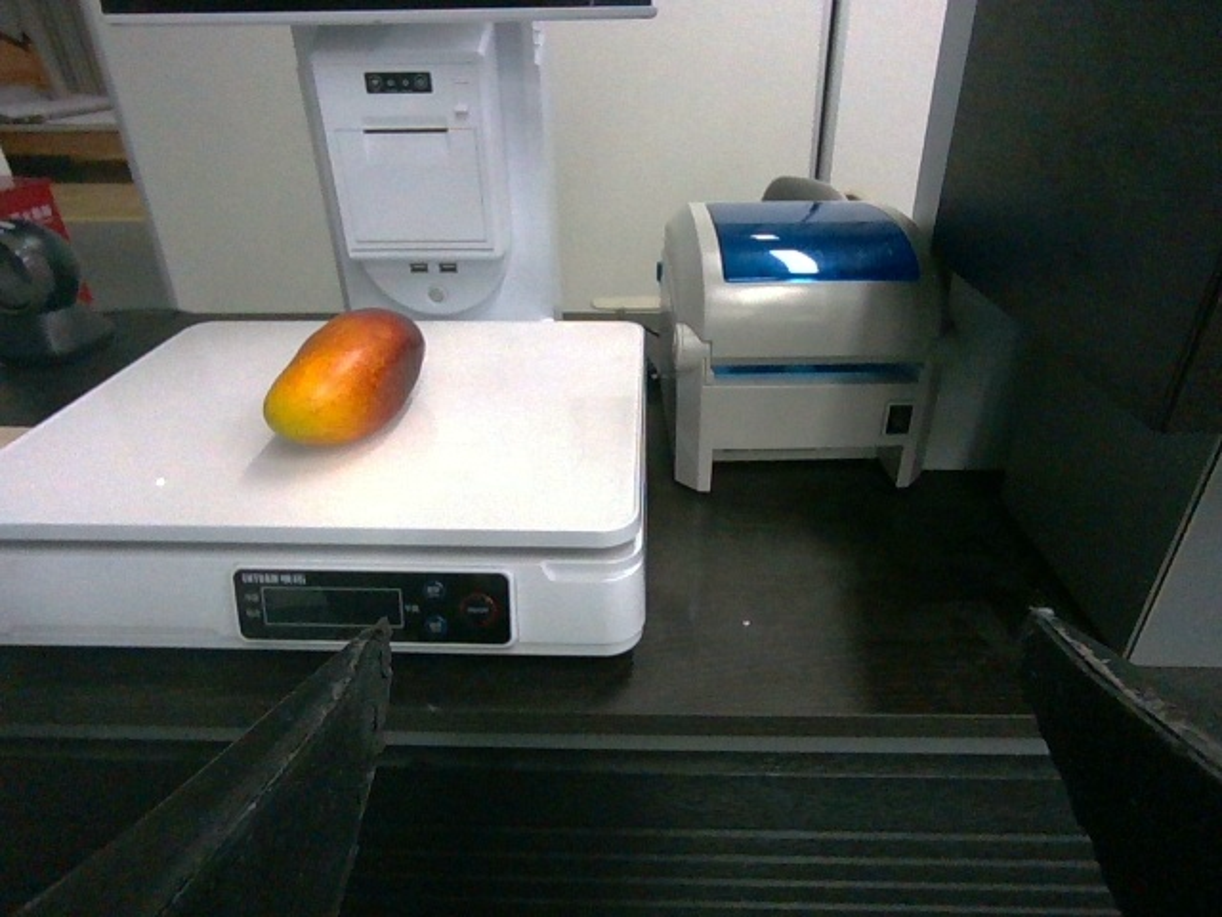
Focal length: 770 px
Judging by the image, how wide do you think the dark red mango is? Answer: 6.0 centimetres.
From where this photo was taken, how far away is the black checkout counter? Answer: 45.0 centimetres.
Give the depth of the label printer relative to the camera. Answer: 48.4 centimetres.
Guess how far the dark red mango is from the lens. Answer: 39.3 centimetres.
